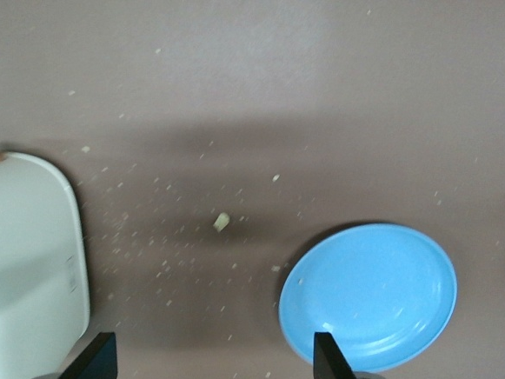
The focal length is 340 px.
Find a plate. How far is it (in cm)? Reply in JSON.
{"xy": [375, 286], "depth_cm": 39.3}
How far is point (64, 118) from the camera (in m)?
0.333
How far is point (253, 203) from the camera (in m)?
0.364
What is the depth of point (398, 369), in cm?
44.3
